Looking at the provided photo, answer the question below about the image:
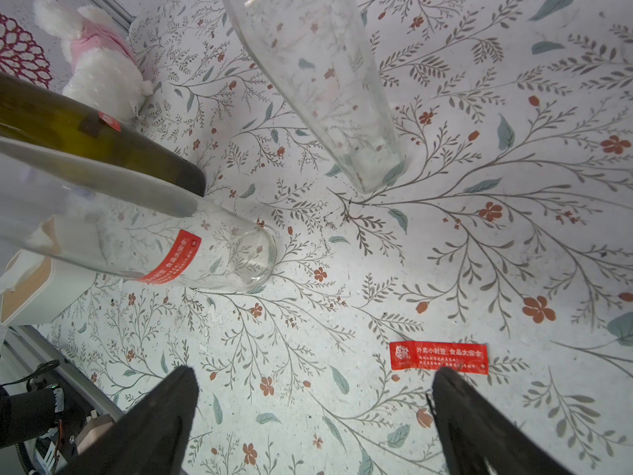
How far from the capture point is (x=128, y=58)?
1.654ft

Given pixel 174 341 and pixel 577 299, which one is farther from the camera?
pixel 174 341

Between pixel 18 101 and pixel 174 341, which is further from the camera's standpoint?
pixel 174 341

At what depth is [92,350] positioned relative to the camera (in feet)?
1.455

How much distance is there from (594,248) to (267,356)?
0.298 meters

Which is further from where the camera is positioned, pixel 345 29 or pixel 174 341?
pixel 174 341

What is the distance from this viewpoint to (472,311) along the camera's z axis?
0.220 meters

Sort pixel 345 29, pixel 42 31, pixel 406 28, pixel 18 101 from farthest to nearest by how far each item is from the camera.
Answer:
pixel 42 31 → pixel 406 28 → pixel 18 101 → pixel 345 29

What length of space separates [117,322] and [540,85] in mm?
607

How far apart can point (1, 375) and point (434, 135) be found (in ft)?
3.008

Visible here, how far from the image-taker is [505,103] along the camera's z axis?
0.241 m

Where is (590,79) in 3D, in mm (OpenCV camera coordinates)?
(224, -121, 216)

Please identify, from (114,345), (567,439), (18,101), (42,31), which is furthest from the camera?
(42,31)

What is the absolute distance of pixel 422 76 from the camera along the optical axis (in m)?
0.282

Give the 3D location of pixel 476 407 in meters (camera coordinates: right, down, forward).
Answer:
(0.044, 0.044, 0.075)

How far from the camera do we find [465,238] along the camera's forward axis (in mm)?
233

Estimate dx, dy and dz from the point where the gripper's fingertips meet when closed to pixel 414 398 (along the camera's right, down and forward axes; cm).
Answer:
(8.2, 7.6, 13.0)

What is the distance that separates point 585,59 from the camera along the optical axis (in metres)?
0.220

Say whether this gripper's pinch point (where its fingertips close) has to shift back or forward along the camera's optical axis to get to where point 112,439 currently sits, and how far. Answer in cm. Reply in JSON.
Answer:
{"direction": "back", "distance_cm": 3.3}

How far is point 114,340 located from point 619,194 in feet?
2.018

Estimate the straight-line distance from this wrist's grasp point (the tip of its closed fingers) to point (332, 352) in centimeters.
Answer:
17.8

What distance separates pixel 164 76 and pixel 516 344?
0.680 m

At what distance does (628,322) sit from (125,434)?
0.921 feet

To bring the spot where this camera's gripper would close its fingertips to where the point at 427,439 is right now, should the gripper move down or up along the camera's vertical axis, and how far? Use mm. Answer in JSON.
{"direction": "down", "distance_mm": 102}

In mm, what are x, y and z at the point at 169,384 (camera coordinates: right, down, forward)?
(-46, 43, 83)

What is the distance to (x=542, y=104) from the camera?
22.8 centimetres

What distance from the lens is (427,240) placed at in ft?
0.809
